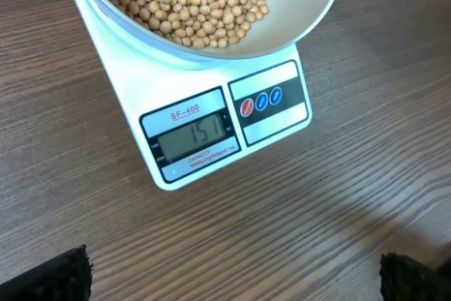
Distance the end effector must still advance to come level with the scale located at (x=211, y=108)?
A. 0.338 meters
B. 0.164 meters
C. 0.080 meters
B
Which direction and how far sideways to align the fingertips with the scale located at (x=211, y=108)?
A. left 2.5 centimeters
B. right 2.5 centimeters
A
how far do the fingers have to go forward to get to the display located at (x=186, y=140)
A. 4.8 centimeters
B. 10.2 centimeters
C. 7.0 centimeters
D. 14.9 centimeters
D
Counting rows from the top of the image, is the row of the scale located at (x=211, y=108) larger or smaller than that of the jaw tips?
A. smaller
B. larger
A
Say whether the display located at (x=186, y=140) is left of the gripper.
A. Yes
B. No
A
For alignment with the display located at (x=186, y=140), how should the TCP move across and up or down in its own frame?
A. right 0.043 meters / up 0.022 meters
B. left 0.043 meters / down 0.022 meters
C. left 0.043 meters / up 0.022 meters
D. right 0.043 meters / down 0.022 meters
B
